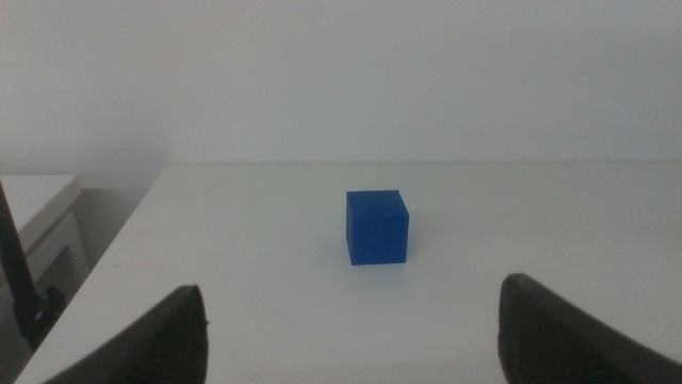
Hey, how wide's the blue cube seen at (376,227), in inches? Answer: About 2.1 in.
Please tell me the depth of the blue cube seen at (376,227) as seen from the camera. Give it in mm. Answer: 416 mm or so.
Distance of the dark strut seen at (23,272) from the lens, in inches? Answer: Estimated at 18.2 in.
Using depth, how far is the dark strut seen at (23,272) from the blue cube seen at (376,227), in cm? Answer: ~34.1 cm
